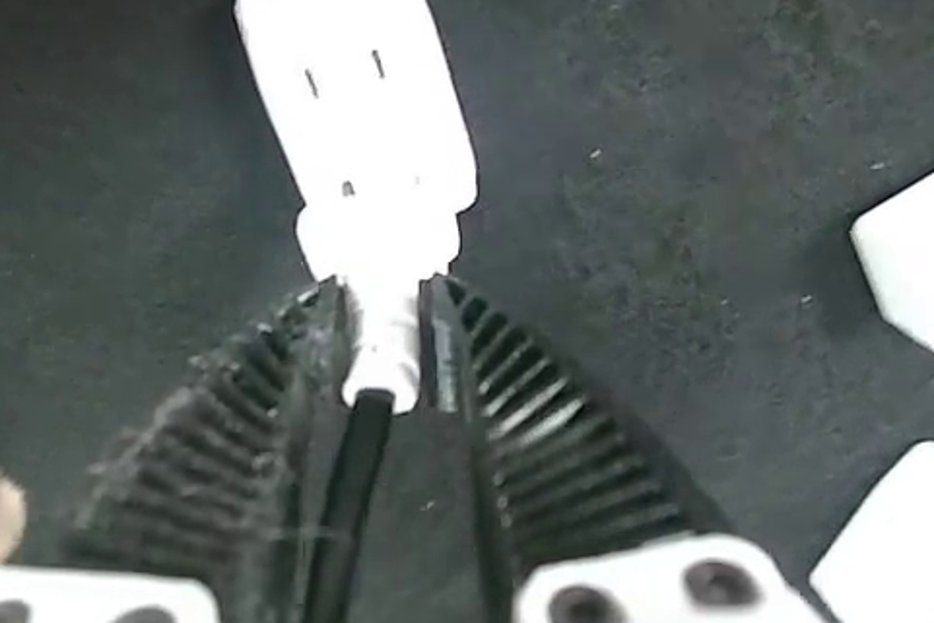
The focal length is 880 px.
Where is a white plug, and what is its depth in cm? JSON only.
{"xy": [334, 20], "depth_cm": 14.0}
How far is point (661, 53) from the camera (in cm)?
17.2
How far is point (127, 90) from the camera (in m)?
0.163
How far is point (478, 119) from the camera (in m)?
0.172
